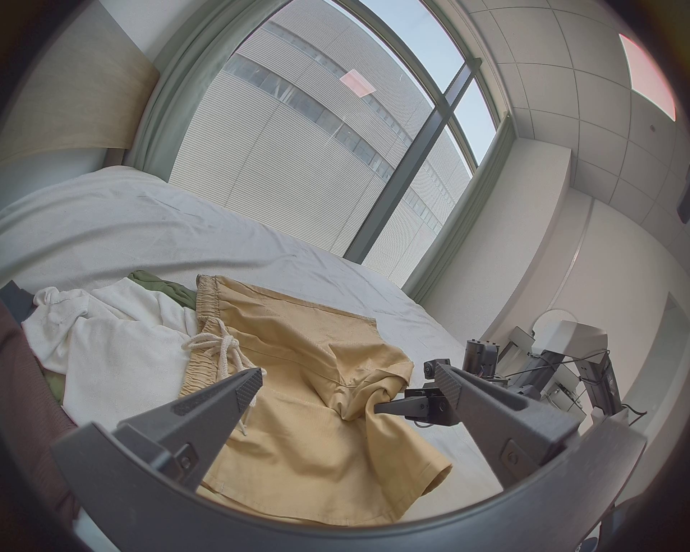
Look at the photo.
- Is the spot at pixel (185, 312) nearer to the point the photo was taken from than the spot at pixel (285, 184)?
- Yes.
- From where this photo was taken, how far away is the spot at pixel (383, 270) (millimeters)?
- About 1723 mm.
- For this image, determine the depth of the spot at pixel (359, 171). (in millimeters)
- About 1256 mm.
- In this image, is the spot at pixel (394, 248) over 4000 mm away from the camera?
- No.
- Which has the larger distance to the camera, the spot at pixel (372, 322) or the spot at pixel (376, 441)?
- The spot at pixel (372, 322).
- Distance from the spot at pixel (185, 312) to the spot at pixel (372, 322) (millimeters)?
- About 476 mm.
